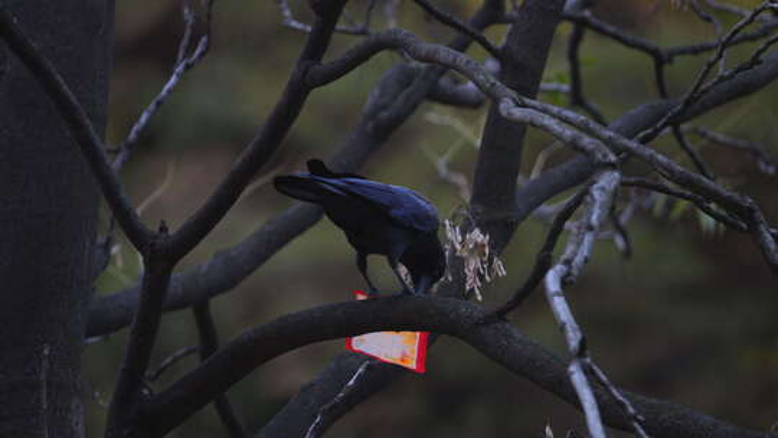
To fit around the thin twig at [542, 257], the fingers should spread 0.03 m.
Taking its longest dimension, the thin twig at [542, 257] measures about 0.30 m.
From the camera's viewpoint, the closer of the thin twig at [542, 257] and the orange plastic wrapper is the thin twig.
